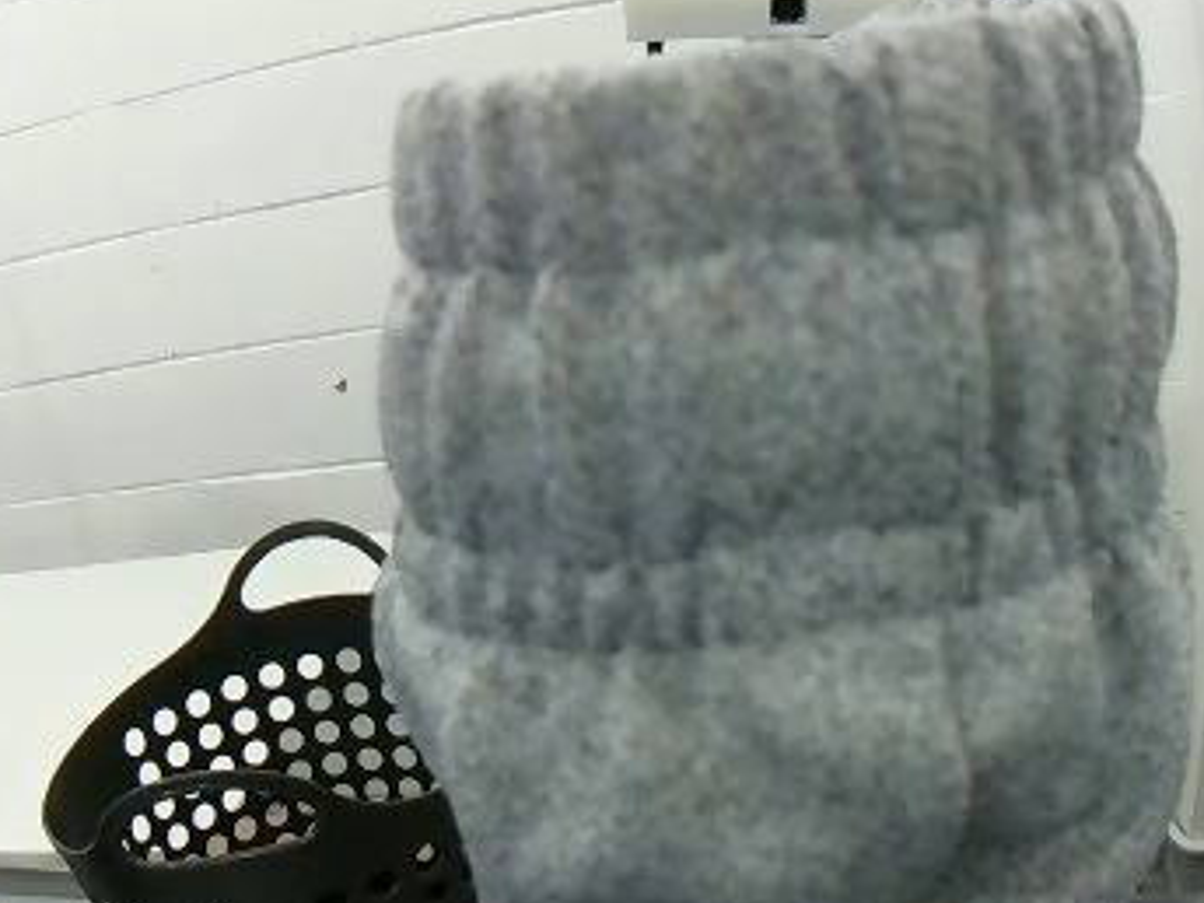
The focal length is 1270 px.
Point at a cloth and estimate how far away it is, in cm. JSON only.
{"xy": [785, 603], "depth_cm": 7.6}
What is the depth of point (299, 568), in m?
1.313
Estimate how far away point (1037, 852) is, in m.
0.081
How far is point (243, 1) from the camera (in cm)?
157.2
